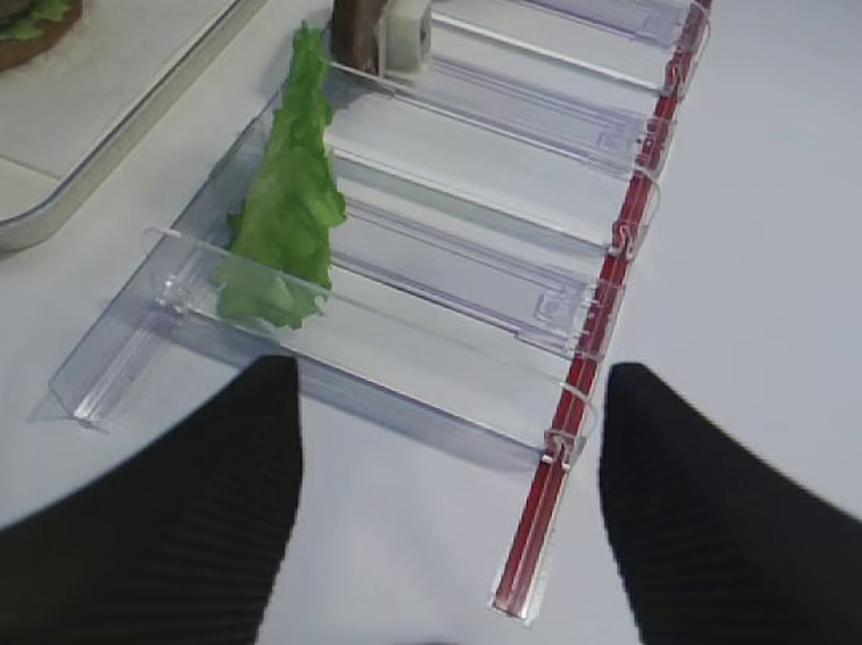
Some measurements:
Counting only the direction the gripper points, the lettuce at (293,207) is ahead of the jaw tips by 15cm.
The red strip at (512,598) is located 18cm from the end effector's fingertips.
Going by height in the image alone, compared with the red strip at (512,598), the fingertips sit higher.
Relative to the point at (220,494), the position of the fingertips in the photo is higher.
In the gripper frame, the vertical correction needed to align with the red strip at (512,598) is 14cm down.
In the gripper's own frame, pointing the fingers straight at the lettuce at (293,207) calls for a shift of 6cm to the left and 2cm down.
